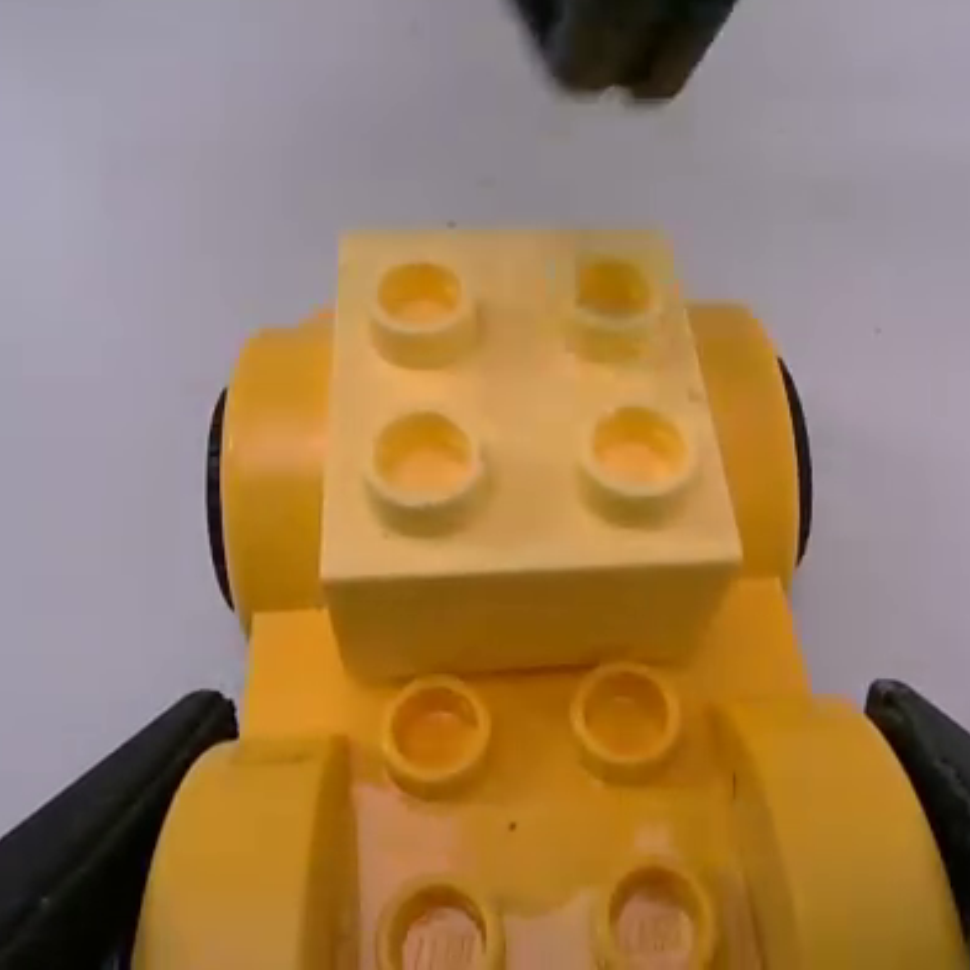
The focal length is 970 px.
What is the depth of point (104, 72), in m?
0.20
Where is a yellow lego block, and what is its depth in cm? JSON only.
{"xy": [526, 507], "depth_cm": 7.9}
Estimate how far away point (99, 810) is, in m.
0.07
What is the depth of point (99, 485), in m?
0.13
